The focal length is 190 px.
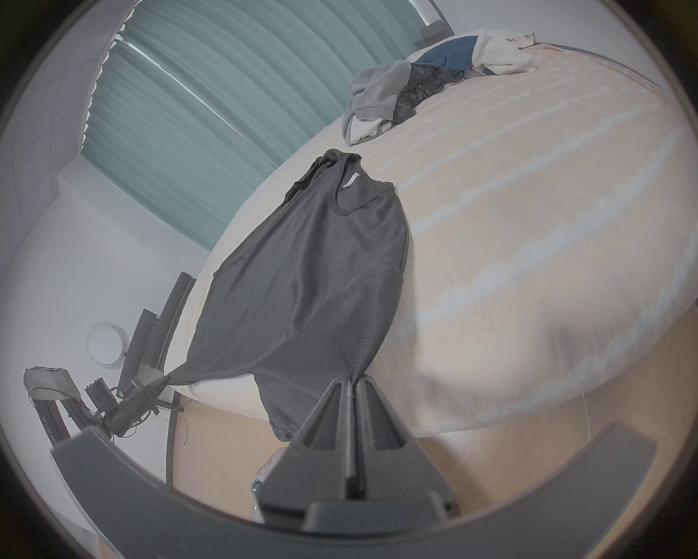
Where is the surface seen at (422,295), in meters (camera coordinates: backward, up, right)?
(-0.126, -0.011, 0.052)

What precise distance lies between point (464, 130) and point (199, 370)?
58.3 centimetres

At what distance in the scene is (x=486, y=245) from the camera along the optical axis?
0.366ft

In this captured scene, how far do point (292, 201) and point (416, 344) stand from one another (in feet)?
1.286

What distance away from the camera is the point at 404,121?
1.010 feet

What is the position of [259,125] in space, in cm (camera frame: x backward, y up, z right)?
(-118.0, 125.8, -73.1)

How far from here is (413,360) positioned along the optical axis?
11.0cm

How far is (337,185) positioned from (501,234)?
255mm

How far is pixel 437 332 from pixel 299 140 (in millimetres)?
1756

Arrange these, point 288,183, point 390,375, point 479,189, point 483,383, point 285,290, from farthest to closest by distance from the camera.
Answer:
1. point 288,183
2. point 285,290
3. point 479,189
4. point 390,375
5. point 483,383

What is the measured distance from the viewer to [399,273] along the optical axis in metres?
0.136

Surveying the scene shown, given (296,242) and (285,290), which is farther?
(296,242)

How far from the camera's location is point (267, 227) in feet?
1.372

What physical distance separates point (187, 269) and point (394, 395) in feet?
9.235

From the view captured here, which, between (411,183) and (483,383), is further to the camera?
(411,183)

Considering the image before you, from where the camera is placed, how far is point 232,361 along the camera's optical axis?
0.225 metres

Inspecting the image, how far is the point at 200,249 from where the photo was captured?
2.185 m

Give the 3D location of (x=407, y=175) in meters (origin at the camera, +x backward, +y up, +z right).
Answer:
(-0.208, 0.128, 0.072)

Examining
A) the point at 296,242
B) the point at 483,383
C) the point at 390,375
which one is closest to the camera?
the point at 483,383

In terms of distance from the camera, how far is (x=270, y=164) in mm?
1473

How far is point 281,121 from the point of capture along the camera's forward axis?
3.860 feet

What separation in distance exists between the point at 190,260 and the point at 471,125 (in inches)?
114.59

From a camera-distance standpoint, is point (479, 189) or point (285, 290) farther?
point (285, 290)
